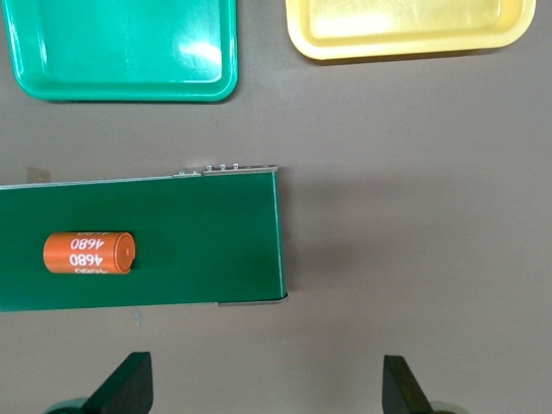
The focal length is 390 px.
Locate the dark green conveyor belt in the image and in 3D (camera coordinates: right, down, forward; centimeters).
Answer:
(172, 229), at (-11.6, 2.5, 44.8)

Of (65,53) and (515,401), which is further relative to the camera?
(515,401)

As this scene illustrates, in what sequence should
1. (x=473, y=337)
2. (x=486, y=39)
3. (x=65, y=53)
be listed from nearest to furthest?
1. (x=486, y=39)
2. (x=65, y=53)
3. (x=473, y=337)

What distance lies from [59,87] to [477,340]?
0.627 meters

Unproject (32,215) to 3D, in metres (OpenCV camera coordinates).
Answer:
(-0.274, 0.010, 0.454)

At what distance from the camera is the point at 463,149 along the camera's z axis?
1.546ft

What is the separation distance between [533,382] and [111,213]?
0.615 meters

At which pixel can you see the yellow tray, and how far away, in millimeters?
[407, 17], 444 millimeters

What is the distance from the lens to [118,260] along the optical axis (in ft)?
1.395

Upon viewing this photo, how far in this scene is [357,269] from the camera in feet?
1.689

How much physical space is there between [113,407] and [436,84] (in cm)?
46.2

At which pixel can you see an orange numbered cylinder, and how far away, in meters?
[87,252], 0.425 meters

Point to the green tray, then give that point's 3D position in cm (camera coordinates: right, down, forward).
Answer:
[122, 37], at (-17.7, -19.6, 46.9)

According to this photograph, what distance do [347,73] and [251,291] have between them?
0.278 m

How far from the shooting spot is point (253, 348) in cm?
55.2

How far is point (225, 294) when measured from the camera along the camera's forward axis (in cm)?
46.2

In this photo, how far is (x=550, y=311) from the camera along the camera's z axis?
1.676 feet

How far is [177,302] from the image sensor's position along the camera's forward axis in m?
0.465

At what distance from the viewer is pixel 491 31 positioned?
43.1 cm

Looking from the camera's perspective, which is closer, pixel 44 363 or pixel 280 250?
pixel 280 250

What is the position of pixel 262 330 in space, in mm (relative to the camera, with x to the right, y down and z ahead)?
(-18, 172, 544)
